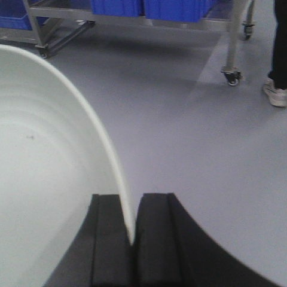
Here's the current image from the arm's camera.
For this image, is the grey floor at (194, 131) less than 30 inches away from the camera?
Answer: No.
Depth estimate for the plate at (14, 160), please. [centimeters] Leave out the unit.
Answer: 17
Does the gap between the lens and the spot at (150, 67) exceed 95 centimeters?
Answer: Yes.
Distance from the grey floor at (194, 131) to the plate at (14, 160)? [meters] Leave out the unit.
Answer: 1.44
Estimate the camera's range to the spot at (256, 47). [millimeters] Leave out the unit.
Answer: 2204
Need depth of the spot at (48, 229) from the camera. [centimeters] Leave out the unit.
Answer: 16
